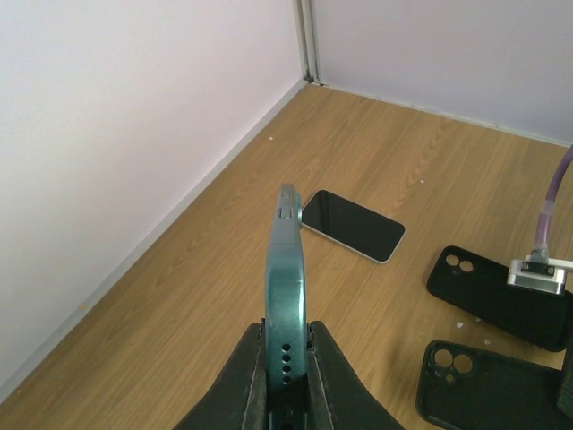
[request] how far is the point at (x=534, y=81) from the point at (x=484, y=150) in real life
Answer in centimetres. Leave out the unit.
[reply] 12.9
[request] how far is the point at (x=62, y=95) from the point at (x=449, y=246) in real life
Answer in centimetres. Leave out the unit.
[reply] 50.4
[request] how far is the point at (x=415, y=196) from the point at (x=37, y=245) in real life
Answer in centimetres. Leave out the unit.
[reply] 51.5
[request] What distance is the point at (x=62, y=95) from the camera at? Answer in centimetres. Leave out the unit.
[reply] 38.9
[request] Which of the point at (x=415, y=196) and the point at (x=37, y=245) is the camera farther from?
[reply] point at (x=415, y=196)
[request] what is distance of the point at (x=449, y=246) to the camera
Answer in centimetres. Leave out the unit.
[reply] 46.2
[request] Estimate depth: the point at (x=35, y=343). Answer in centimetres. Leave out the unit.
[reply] 47.5
